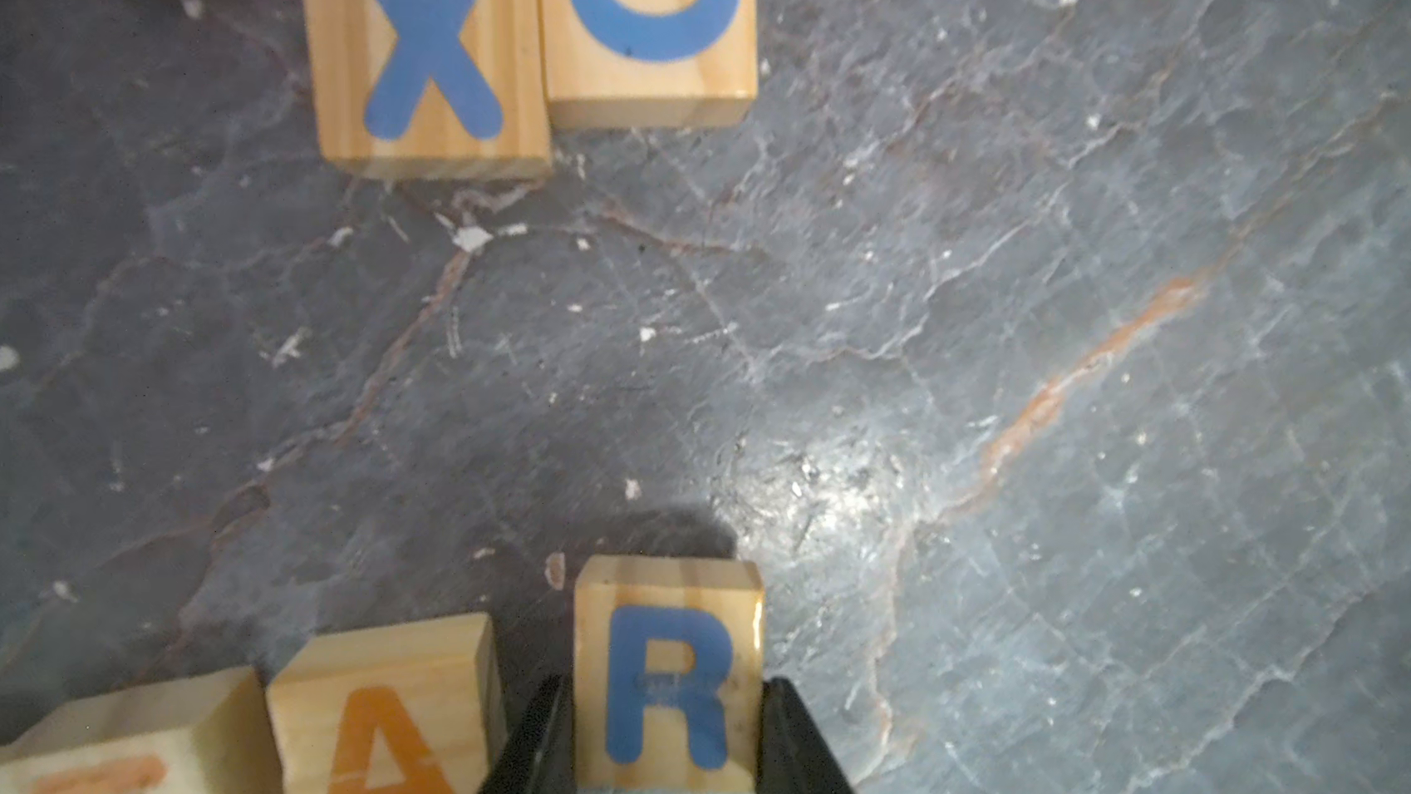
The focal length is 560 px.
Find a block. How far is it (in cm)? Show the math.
Location: (668, 615)
Opposite edges: (574, 672), (761, 675)
Size in pixels = √((761 - 574)² + (675 - 672)²) = 187 px
Actual size ≈ 2.9 cm
Depth = focal length × actual size / size in pixels = 560 × 2.9 / 187 = 8.7 cm
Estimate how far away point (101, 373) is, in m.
0.09
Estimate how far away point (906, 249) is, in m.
0.10
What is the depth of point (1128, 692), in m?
0.12
